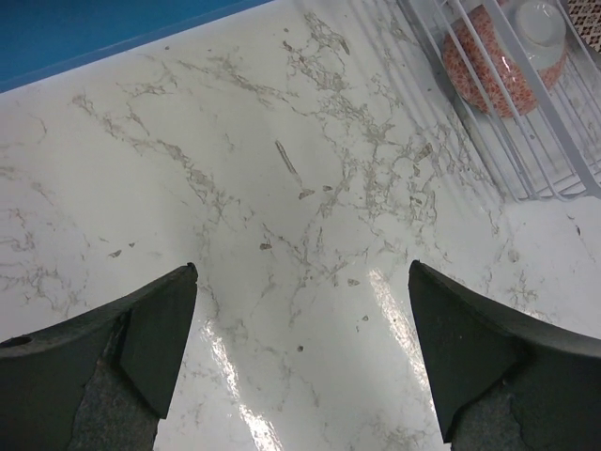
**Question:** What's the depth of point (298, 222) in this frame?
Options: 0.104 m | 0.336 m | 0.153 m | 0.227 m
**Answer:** 0.336 m

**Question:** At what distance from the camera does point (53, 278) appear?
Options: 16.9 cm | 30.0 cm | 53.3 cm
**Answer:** 30.0 cm

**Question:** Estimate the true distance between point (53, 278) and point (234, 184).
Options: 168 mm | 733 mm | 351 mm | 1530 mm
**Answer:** 168 mm

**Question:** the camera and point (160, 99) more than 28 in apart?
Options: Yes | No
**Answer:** No

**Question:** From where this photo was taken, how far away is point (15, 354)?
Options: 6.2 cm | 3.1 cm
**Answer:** 6.2 cm

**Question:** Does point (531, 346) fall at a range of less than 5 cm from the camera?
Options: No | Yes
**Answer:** No

